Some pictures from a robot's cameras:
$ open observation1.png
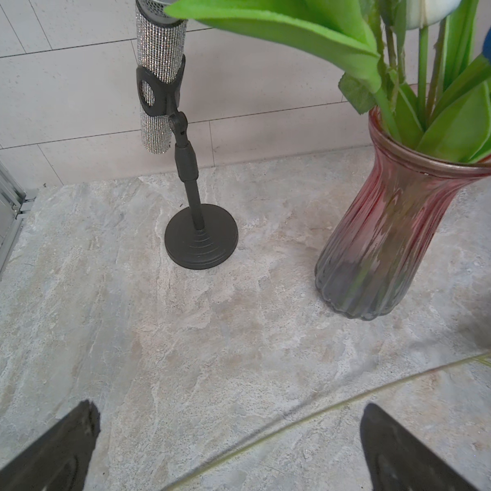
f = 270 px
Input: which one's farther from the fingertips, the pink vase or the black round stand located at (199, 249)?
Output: The black round stand
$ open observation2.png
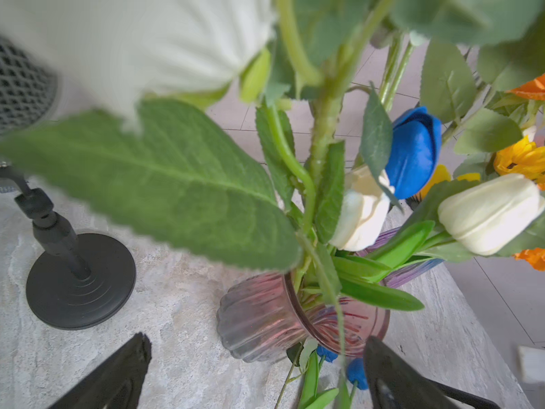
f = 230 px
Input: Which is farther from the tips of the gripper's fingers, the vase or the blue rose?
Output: The vase
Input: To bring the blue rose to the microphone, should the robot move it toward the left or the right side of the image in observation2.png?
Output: Left
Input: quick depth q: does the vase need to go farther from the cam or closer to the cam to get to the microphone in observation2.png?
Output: Closer
